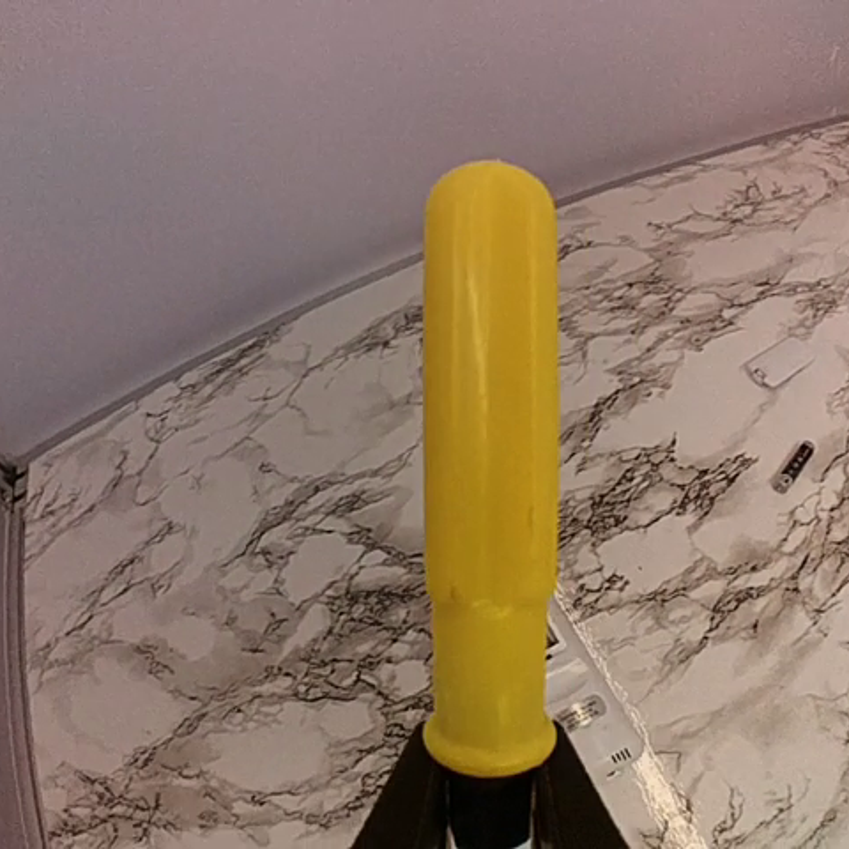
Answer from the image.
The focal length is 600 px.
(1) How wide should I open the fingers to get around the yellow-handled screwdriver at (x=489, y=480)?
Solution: 0.016 meters.
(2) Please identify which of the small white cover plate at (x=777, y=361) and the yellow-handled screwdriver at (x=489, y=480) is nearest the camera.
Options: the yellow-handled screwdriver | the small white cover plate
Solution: the yellow-handled screwdriver
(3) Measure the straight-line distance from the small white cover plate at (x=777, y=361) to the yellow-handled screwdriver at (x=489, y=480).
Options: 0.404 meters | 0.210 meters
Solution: 0.404 meters
